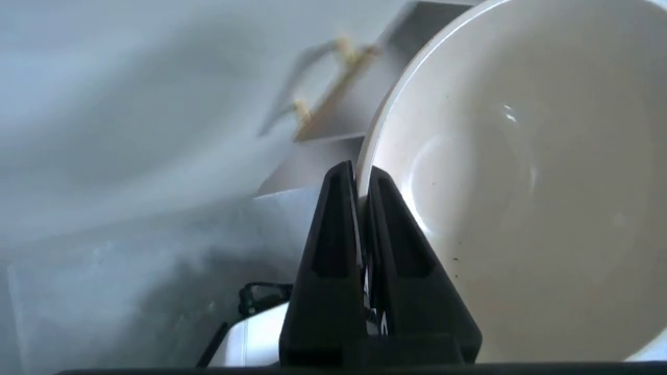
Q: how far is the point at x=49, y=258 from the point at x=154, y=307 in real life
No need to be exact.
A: About 21 cm.
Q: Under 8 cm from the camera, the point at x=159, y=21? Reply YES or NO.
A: NO.
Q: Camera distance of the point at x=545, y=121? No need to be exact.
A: About 15 cm.
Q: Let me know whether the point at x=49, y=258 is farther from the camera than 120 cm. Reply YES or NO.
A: NO.
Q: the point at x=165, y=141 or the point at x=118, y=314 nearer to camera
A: The point at x=165, y=141.
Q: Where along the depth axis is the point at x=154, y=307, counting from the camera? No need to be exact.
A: About 71 cm.
